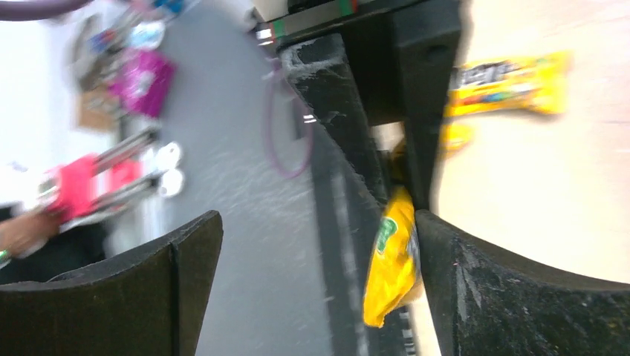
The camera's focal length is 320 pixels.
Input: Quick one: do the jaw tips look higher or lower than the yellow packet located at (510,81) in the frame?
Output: Lower.
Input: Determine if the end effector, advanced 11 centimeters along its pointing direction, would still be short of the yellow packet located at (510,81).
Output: Yes.
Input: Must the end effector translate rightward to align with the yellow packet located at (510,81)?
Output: Yes.
